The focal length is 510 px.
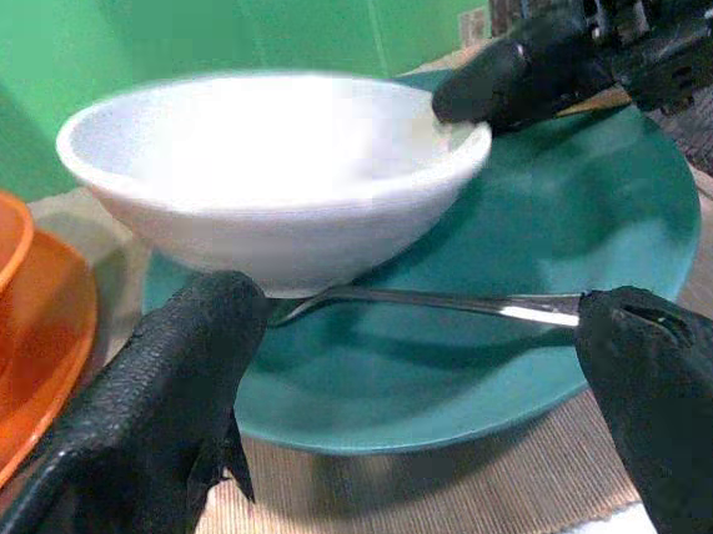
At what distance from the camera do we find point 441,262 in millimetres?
194

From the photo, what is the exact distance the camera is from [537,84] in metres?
0.190

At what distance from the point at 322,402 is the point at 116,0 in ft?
0.944

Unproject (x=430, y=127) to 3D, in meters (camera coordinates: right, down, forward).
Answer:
(0.034, -0.064, 0.231)

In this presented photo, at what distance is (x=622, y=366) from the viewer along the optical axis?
0.263 feet

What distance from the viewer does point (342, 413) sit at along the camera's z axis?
0.145m

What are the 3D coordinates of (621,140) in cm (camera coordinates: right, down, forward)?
(10.8, -5.2, 20.0)

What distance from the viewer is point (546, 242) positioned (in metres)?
0.189

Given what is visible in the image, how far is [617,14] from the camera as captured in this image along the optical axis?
6.27 inches

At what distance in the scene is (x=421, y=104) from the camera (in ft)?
0.781

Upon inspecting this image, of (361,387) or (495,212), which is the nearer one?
(361,387)

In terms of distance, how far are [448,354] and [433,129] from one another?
0.116 meters

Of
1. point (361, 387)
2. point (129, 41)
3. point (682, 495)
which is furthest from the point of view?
point (129, 41)

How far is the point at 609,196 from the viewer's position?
0.617 ft

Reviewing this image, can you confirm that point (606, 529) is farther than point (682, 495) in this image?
Yes

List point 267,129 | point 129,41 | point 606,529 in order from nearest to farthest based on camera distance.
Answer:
point 606,529
point 267,129
point 129,41

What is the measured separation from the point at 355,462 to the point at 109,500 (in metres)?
0.110

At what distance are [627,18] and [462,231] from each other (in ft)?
0.306

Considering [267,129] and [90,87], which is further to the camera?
[90,87]

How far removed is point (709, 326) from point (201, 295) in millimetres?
77

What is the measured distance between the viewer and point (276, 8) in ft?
1.059

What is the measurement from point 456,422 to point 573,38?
135 millimetres

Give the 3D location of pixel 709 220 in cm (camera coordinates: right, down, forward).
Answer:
(13.3, -1.8, 18.4)
